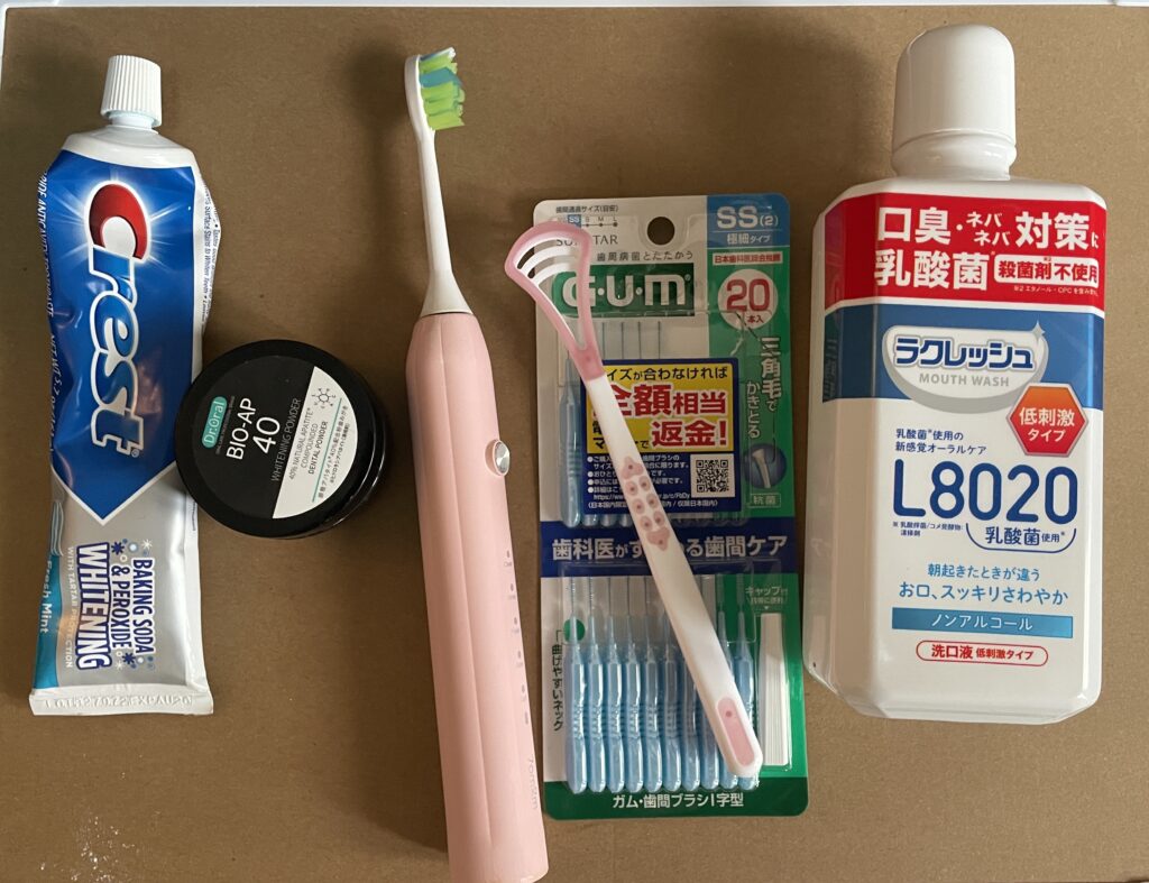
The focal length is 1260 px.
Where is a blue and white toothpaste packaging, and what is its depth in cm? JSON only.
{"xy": [122, 408], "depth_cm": 37.6}
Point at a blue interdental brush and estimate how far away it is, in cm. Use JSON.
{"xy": [632, 705], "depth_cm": 37.4}
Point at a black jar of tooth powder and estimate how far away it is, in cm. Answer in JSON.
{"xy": [279, 439], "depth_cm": 35.6}
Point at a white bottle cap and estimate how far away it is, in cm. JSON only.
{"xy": [955, 84], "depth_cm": 34.6}
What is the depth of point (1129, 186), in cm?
38.8
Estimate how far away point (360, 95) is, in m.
0.393
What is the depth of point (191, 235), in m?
0.381
